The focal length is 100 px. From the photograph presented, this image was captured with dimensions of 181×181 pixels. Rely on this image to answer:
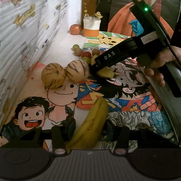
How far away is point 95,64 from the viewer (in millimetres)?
202

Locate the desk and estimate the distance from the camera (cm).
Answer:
[61,46], 37.0 cm

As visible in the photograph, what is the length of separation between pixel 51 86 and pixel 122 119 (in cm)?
15.0

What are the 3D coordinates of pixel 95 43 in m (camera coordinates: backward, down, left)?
(-0.414, -0.205, -0.022)

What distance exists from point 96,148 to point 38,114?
0.387 feet

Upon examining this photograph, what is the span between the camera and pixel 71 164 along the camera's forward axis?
0.04 m

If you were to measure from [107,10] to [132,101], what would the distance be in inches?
28.05

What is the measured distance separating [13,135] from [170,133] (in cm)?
30.6

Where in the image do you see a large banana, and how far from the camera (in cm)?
(93, 122), 13.9 cm

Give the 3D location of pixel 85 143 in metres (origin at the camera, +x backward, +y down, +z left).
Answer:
(-0.123, 0.069, 0.007)

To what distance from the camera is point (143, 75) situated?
0.29 meters

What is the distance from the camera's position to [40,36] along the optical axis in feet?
0.71

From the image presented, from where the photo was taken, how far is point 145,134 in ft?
0.26

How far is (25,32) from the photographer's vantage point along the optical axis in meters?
0.15

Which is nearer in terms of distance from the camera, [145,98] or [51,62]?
[145,98]

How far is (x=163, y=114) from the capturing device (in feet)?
0.62

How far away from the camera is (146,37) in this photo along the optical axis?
14.2 cm

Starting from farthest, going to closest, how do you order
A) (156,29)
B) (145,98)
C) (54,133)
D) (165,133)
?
1. (145,98)
2. (165,133)
3. (156,29)
4. (54,133)
